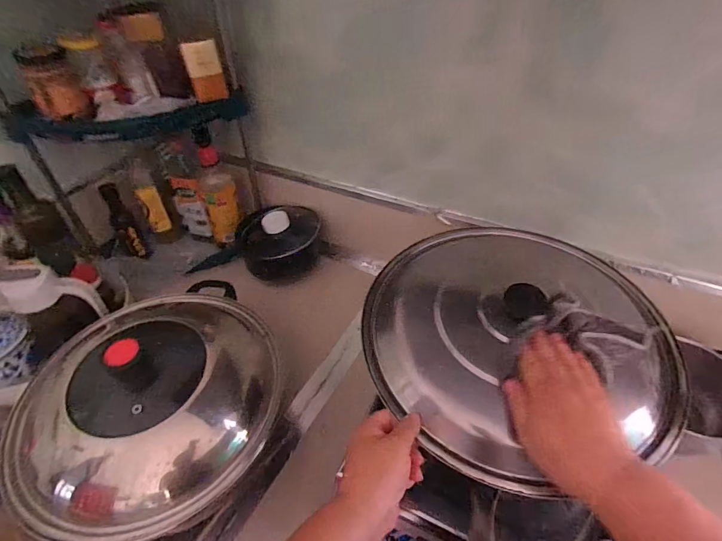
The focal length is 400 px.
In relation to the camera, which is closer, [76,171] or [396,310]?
[396,310]

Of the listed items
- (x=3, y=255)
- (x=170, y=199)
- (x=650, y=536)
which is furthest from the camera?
(x=170, y=199)

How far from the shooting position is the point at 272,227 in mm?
775

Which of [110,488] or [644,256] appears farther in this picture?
[644,256]

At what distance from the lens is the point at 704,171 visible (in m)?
0.54

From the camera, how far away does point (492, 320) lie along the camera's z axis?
1.404 ft

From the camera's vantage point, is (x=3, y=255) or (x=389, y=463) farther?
(x=3, y=255)

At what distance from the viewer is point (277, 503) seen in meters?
0.56

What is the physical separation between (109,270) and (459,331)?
0.67 meters

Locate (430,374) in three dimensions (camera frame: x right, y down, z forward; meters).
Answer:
(0.074, 0.111, 0.428)

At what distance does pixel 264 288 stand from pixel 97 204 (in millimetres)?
358

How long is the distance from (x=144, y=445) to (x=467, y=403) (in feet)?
1.28

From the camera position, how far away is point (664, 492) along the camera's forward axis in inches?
10.76

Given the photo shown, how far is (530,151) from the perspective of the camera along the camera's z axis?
0.62 m

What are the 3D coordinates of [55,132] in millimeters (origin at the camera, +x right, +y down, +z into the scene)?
(-516, -233, 678)

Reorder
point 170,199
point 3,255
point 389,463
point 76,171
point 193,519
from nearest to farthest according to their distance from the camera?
point 389,463
point 193,519
point 3,255
point 76,171
point 170,199

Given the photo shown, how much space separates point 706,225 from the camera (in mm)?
555

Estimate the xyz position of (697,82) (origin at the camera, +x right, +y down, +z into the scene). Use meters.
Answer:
(0.417, -0.234, 0.497)

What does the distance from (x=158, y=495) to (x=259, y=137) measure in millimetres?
605

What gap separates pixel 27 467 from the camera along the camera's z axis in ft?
1.52

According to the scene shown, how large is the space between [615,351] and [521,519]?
20.7 cm

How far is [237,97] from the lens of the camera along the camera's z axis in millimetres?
718

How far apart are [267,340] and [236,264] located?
1.112 feet
